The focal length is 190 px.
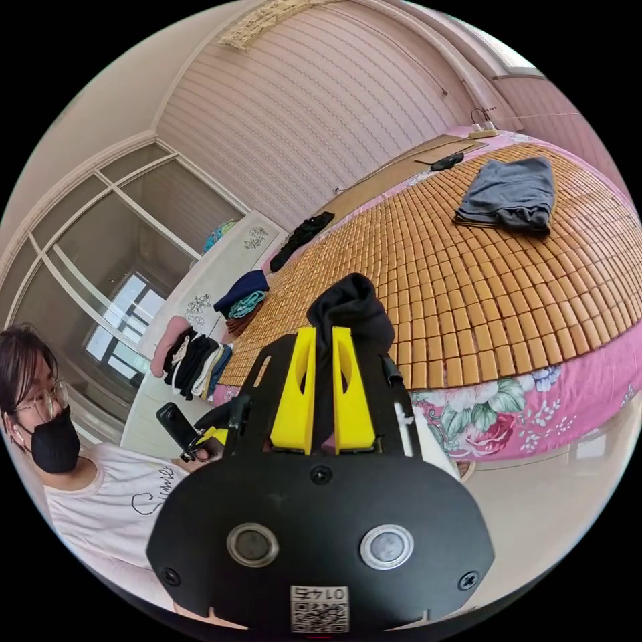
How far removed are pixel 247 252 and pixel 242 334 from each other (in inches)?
42.60

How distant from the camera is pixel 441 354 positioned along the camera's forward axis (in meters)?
0.256

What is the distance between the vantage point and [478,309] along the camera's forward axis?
239 millimetres

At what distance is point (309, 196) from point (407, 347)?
6.590 ft

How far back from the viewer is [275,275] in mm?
1338

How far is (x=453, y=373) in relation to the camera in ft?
0.744

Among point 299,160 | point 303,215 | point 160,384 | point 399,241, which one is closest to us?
point 399,241

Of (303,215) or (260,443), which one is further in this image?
(303,215)

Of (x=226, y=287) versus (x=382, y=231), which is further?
(x=226, y=287)

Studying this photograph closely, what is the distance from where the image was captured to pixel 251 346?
0.838 meters

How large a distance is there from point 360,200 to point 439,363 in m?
1.155

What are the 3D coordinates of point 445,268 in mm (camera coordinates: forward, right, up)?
(329, 261, 119)

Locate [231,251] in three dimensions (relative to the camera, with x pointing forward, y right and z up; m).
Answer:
(1.625, -0.851, 0.718)

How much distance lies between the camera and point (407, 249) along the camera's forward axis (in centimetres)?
45.0

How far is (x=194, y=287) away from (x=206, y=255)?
342 millimetres

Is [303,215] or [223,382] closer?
[223,382]

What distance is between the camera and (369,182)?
1.178 meters

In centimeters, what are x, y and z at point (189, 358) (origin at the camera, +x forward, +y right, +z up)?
(83.6, -67.3, -16.5)

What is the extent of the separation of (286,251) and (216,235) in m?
1.106

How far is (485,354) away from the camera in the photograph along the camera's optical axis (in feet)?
0.661

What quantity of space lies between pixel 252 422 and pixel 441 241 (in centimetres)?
50.8

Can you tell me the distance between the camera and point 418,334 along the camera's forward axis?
30.6 centimetres

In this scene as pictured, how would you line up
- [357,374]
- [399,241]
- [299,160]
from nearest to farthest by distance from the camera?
[357,374]
[399,241]
[299,160]
